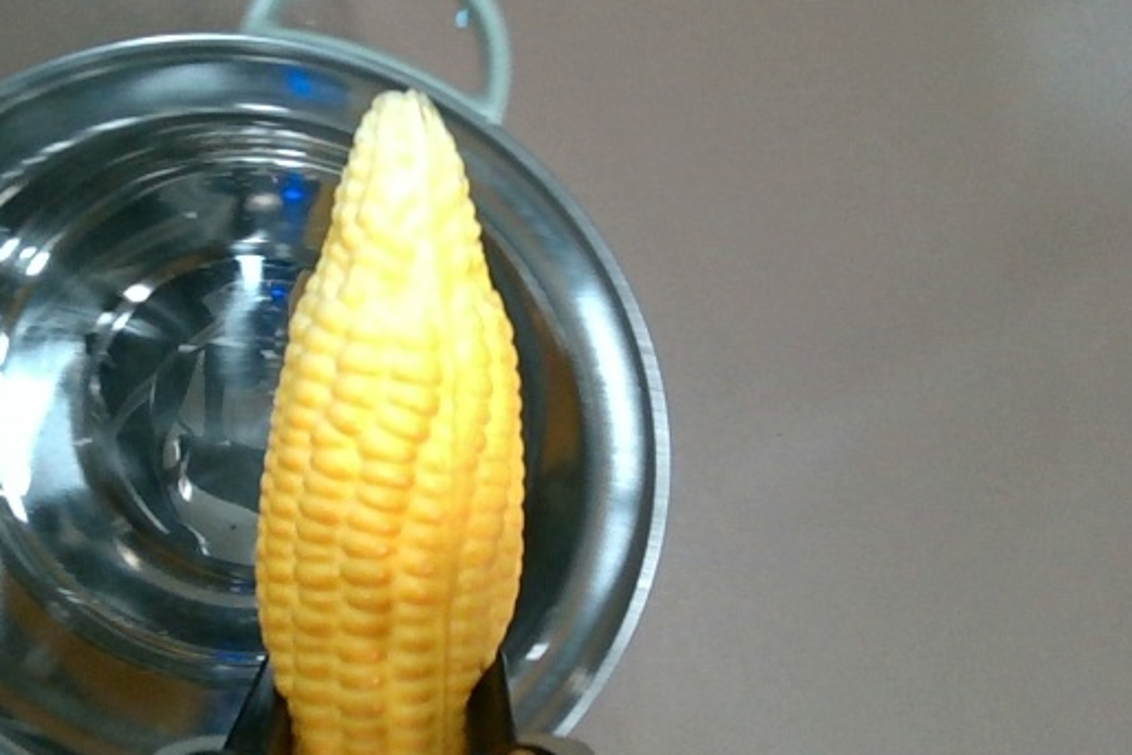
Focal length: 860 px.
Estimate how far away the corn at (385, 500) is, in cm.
13.9
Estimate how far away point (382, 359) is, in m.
0.12
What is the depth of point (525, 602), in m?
0.23
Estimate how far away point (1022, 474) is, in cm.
42.3
